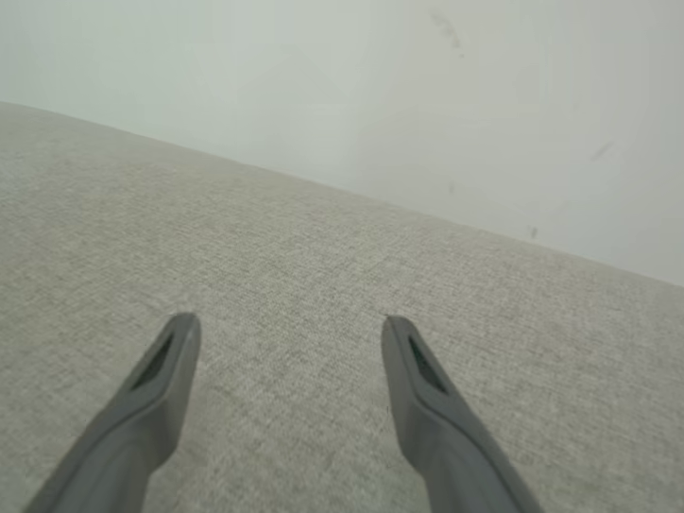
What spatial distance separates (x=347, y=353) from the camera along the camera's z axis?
0.538 ft

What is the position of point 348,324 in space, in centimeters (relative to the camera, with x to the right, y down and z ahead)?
(0.2, 2.6, 17.8)

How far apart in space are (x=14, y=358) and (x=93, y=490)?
10.8 centimetres

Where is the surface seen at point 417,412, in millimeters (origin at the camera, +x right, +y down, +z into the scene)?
(13, 28, 83)

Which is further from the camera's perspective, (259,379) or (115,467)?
(259,379)

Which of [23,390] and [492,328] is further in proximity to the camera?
[492,328]

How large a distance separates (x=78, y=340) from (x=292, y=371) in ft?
0.246

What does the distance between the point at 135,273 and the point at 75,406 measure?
7.2 centimetres

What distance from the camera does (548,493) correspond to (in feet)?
0.424

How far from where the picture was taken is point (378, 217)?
0.879 feet

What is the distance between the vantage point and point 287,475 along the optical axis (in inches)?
4.82

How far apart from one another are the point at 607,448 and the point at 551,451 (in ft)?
0.064

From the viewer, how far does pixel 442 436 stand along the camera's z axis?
7.8 centimetres

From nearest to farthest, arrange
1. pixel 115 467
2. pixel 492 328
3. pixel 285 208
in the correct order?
pixel 115 467, pixel 492 328, pixel 285 208

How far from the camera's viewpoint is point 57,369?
14.0cm

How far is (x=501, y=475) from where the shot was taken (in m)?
0.071

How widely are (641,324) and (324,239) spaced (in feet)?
0.480

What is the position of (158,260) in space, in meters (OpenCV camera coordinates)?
(-0.082, 0.002, 0.201)

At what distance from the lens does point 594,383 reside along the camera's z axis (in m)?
0.172

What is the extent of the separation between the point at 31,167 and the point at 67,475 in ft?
0.915

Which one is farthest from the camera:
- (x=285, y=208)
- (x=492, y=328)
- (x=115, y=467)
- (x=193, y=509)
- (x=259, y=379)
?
(x=285, y=208)

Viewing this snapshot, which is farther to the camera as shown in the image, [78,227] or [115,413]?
[78,227]

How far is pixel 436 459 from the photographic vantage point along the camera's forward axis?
78 millimetres
